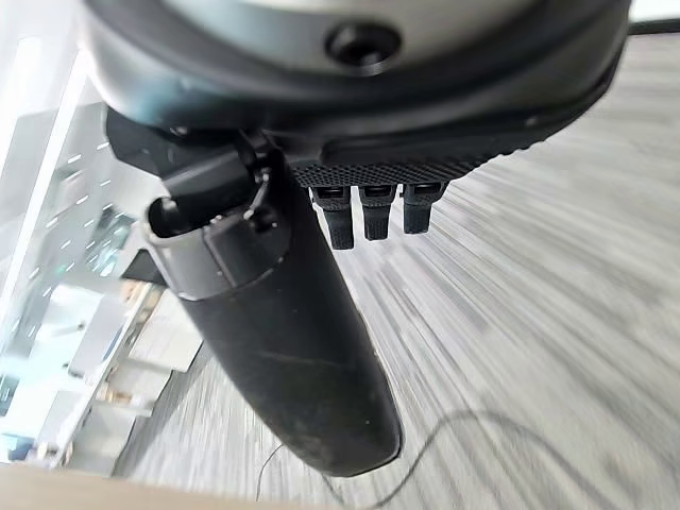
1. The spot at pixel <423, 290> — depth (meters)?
Roughly 1.03 m from the viewpoint.
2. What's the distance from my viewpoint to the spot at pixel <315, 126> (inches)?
The depth is 2 in.
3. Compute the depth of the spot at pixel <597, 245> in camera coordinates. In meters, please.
About 0.67 m from the camera.
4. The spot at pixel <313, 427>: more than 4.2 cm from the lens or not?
Yes
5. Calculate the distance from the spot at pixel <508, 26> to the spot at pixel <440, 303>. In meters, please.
About 0.96 m, straight-line.
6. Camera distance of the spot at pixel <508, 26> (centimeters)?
Somewhere near 4 cm.
